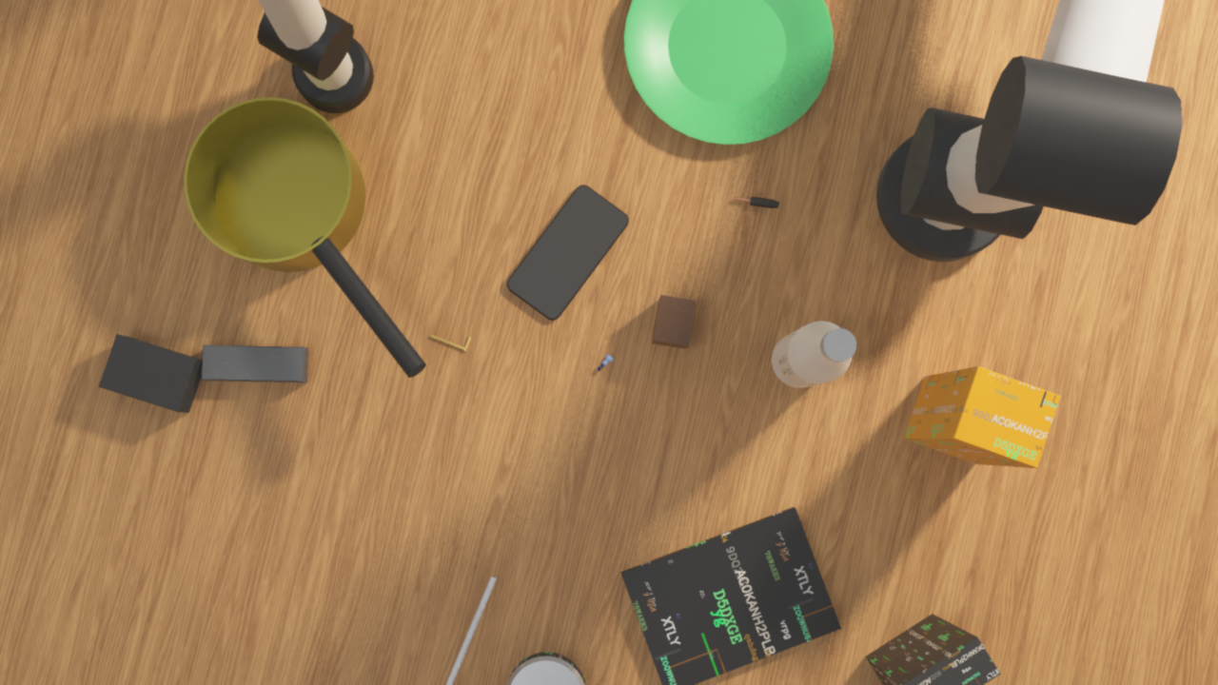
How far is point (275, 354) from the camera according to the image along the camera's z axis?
136.8 centimetres

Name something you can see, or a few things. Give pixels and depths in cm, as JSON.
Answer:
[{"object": "box", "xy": [983, 418], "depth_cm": 120.1}, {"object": "bottle", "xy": [814, 355], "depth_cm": 122.0}]

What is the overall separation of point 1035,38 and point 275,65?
0.84 metres

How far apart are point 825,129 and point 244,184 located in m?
0.64

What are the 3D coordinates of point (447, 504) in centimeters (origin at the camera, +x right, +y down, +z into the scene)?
(-17.3, 17.4, 138.2)

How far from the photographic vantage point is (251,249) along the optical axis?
1.40 metres

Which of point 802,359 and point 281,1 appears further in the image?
point 802,359

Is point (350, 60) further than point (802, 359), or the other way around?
point (350, 60)

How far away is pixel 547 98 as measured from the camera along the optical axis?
1.42 meters

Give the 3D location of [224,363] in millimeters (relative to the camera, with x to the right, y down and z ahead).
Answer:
(-408, 23, 1367)

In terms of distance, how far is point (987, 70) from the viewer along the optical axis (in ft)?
4.67

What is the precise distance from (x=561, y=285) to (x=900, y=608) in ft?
1.64

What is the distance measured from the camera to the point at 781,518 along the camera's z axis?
53.99 inches

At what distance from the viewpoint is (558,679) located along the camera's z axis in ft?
4.38

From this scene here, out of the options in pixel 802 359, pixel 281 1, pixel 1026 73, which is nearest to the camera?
pixel 1026 73

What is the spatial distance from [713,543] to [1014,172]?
1.837 feet

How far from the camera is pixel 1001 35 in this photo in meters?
1.43

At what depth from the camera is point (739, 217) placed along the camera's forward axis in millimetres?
1409
